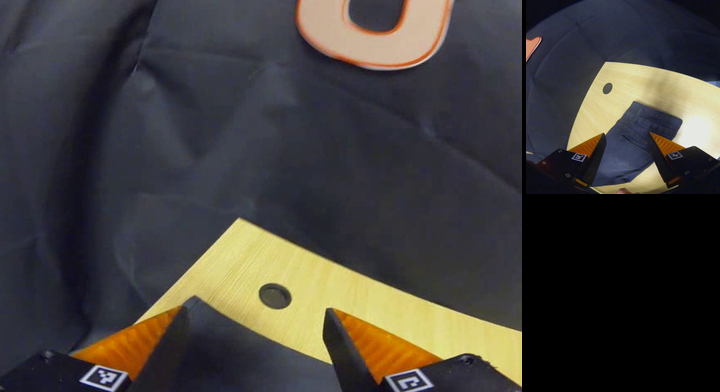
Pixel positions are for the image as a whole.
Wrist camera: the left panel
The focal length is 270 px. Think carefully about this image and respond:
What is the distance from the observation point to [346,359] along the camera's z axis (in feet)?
0.32

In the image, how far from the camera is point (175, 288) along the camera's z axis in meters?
0.37

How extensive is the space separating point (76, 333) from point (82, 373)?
40.72 inches

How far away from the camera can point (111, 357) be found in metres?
0.08

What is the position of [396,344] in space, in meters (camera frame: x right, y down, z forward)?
(0.064, 0.078, 0.094)

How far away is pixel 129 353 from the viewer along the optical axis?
0.09 m

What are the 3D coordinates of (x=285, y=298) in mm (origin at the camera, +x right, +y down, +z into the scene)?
(41, 195, 411)

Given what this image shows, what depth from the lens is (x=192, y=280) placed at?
398 mm

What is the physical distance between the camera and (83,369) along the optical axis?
0.198ft

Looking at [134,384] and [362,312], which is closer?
[134,384]

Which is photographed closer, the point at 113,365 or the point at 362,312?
the point at 113,365

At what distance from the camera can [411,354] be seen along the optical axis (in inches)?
3.27

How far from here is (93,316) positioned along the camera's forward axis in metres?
0.74

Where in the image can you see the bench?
[442,325]

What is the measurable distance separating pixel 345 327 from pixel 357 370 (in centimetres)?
3.7

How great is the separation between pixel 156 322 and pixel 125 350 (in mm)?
32

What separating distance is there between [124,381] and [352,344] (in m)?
0.10
